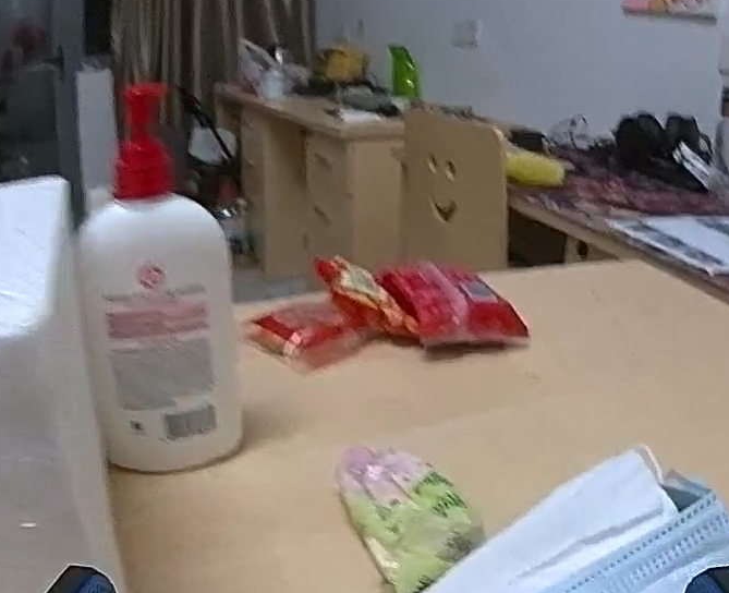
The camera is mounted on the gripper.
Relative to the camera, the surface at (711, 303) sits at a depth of 61.2 cm.
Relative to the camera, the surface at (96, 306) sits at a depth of 30.6 cm.
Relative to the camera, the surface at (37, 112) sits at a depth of 333.8 cm.
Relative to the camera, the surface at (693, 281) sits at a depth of 70.8 cm.
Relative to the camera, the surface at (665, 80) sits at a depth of 138.7 cm.
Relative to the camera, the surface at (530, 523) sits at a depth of 26.0 cm.
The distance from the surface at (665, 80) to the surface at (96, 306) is 144.8 cm.
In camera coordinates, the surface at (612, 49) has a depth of 152.6 cm.
